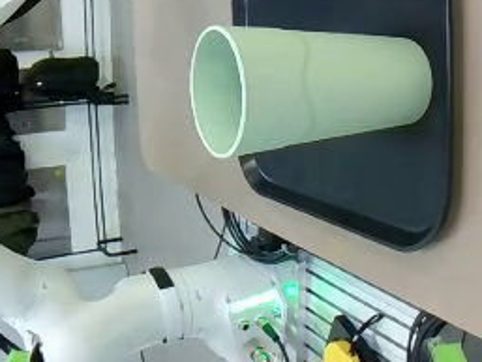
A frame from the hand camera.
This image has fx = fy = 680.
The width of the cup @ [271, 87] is 7cm.
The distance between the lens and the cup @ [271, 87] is 41cm.
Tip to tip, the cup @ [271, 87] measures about 17cm.
